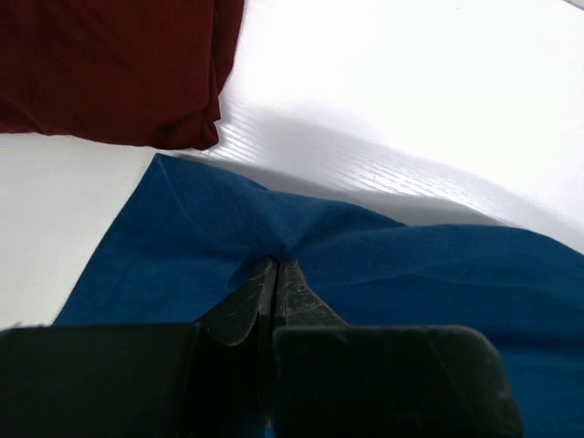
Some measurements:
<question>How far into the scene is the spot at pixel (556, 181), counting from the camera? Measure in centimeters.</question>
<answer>28.5</answer>
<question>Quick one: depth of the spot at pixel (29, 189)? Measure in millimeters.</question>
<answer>261</answer>
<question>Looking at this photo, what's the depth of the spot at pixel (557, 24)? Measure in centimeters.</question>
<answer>26.0</answer>
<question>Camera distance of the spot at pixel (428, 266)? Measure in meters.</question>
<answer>0.236</answer>
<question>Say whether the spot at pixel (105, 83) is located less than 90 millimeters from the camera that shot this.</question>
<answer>Nope.</answer>
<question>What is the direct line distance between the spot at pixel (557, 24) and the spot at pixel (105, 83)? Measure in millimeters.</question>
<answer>317</answer>
